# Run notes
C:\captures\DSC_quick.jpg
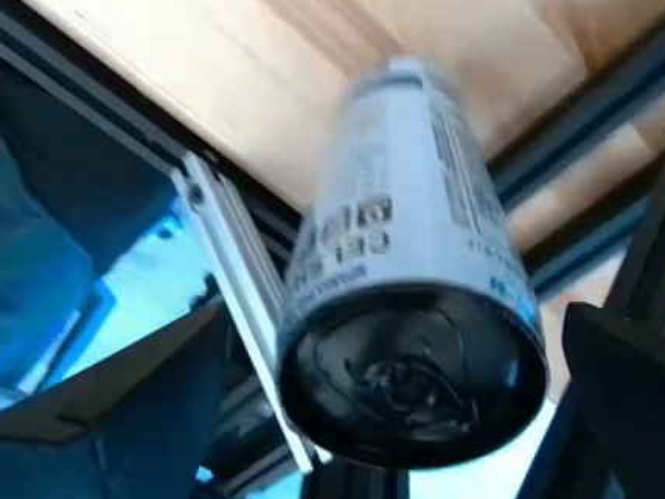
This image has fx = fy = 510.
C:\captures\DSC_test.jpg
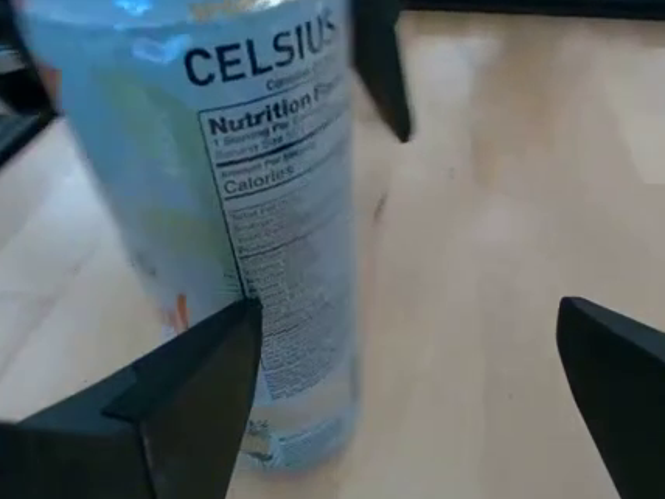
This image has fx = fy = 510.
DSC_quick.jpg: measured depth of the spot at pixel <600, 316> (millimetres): 97
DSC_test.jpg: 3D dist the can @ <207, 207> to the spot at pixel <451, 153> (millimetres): 230
